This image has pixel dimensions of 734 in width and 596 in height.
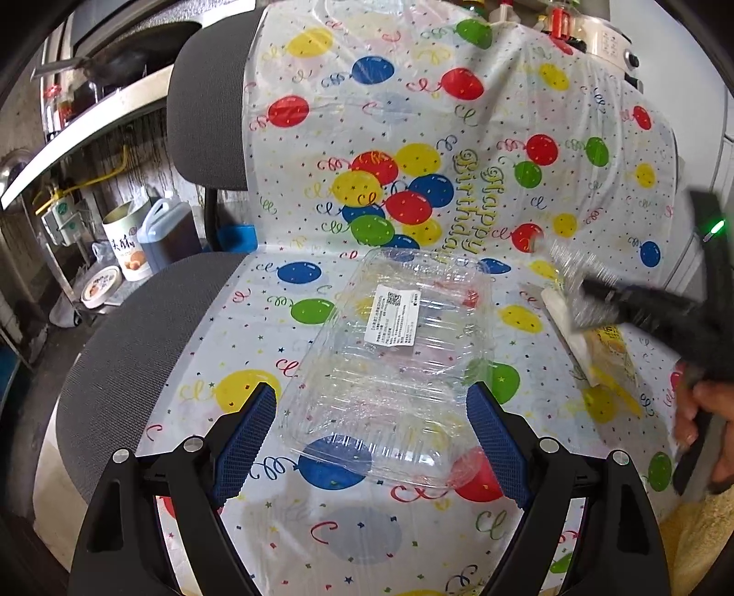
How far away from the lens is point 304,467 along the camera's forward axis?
0.511ft

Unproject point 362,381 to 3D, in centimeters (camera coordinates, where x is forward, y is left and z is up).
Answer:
(20.4, 0.5, -5.1)

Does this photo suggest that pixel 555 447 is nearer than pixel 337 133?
Yes

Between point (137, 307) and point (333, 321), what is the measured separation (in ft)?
0.773

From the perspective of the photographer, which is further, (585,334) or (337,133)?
(337,133)

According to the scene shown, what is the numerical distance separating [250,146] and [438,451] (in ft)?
1.168

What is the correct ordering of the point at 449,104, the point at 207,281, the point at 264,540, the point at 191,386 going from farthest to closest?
the point at 207,281
the point at 449,104
the point at 191,386
the point at 264,540

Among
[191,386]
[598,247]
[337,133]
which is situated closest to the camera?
[191,386]

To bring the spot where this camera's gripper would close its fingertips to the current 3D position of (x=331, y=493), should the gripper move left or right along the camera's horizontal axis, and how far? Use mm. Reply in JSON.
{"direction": "left", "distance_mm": 22}

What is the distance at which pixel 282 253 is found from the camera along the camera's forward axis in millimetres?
341

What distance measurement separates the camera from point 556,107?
21.8cm

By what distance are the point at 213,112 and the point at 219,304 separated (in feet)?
0.787

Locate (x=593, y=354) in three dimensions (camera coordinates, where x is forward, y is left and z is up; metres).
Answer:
(0.196, -0.204, -0.039)

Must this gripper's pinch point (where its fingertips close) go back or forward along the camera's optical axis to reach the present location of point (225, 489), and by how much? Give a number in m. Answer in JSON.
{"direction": "back", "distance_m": 0.071}

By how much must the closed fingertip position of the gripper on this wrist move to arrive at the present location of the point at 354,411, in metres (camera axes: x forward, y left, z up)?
(0.056, 0.010, -0.034)

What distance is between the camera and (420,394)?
0.193 m

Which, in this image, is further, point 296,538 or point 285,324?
point 285,324

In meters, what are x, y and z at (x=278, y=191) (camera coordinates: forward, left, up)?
(0.311, 0.111, 0.147)

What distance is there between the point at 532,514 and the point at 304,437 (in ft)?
0.509

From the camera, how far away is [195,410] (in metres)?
0.176

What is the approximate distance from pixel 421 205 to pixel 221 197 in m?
0.816

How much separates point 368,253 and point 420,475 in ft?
0.840

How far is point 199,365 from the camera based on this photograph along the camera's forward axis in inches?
8.15

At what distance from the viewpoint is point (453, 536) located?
0.396ft

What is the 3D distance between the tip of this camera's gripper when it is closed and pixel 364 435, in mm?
62

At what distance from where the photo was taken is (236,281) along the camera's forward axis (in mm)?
295

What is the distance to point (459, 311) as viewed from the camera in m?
0.258
